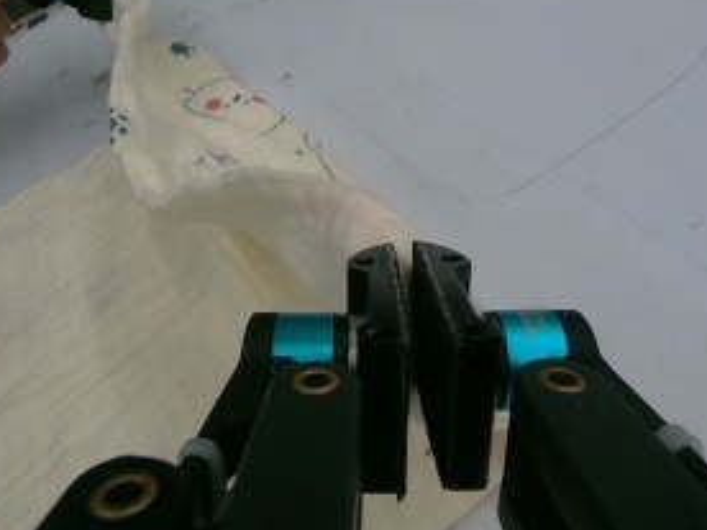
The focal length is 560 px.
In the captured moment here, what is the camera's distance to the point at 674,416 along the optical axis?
0.508ft

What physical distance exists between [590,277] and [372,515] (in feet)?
0.345

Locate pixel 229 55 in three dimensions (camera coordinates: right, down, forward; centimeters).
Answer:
(-8.1, -13.7, 36.3)

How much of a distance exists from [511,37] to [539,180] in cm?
10.6

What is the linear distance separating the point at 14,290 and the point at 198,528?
26.6cm

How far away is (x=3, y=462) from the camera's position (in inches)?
8.23

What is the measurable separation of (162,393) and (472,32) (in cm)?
23.9

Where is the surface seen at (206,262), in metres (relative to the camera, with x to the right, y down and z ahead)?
(-0.065, -0.001, 0.246)

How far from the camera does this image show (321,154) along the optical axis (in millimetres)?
269

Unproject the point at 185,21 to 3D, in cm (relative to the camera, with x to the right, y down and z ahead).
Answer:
(-12.6, -18.3, 41.6)

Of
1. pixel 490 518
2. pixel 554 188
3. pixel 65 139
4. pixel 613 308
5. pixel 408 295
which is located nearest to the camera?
pixel 408 295

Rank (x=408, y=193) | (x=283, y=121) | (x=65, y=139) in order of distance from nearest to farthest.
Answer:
(x=408, y=193)
(x=283, y=121)
(x=65, y=139)

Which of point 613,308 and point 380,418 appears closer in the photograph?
point 380,418

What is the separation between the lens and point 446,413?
8.0 cm

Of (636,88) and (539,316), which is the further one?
(636,88)

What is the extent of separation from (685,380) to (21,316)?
0.889 ft

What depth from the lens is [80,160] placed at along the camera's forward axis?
13.14 inches

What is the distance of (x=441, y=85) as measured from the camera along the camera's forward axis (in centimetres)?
27.9

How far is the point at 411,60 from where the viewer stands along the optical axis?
0.986 feet

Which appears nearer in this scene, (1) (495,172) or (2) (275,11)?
(1) (495,172)

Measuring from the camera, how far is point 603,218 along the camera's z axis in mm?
202

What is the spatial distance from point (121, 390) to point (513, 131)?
0.195 meters

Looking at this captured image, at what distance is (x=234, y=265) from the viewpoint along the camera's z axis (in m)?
0.240
